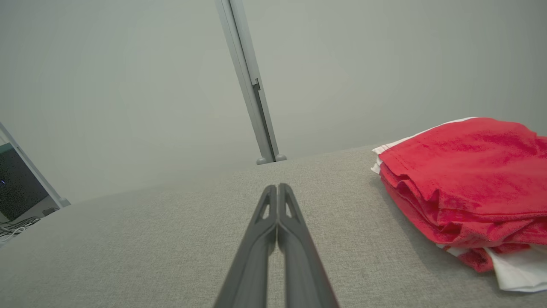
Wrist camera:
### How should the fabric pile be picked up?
Grip gently, supporting it from underneath

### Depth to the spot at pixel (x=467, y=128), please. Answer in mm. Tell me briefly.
The camera is 226 mm from the spot at pixel (x=467, y=128).

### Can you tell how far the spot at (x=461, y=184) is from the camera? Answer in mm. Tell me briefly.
The depth is 173 mm.

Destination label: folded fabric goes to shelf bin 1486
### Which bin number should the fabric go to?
Bin 1486

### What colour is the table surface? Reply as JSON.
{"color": "grey"}

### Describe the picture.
A grey gripper points over a grey surface with a folded pile of red and white fabric on the right, in front of a pale wall or partition with a metal post.

